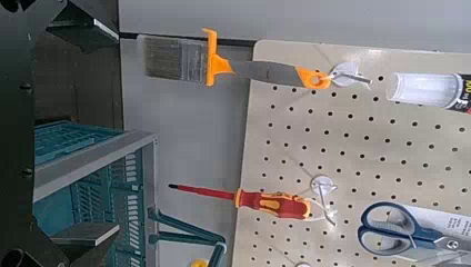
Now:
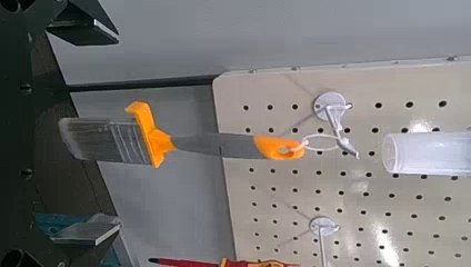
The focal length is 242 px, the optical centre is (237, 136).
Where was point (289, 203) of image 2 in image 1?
[297, 159]
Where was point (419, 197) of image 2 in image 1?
[403, 162]
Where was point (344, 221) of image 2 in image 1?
[341, 181]
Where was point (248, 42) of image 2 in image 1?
[287, 20]
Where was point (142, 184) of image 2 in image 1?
[162, 137]
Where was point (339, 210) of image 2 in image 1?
[338, 170]
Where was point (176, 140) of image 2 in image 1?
[232, 64]
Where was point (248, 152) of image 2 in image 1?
[289, 78]
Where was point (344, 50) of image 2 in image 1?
[359, 37]
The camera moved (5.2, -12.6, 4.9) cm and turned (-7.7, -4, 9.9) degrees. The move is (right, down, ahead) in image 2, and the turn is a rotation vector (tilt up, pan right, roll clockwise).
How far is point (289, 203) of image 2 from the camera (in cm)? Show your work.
In image 1: (297, 159)
Lens distortion: small
Without the rotation = (297, 159) rotated by (7.7, 4, -9.9) degrees = (315, 114)
Disparity in y = 114 − 203 = -89 px
Pixels from centre = 114 − 136 = -22 px
Depth = (focal length × move down − pixels from centre × move ahead) / disparity = (242 × (-12.6) − (-22) × 4.9) / (-89) = (-3049.2 − (-107.8)) / (-89) = -2941.4 / (-89) = 33.0 cm
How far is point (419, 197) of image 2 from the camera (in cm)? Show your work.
In image 1: (403, 162)
Lens distortion: small
Without the rotation = (403, 162) rotated by (7.7, 4, -9.9) degrees = (429, 98)
Disparity in y = 98 − 197 = -99 px
Pixels from centre = 98 − 136 = -38 px
Depth = (focal length × move down − pixels from centre × move ahead) / disparity = (242 × (-12.6) − (-38) × 4.9) / (-99) = (-3049.2 − (-186.2)) / (-99) = -2863 / (-99) = 28.9 cm
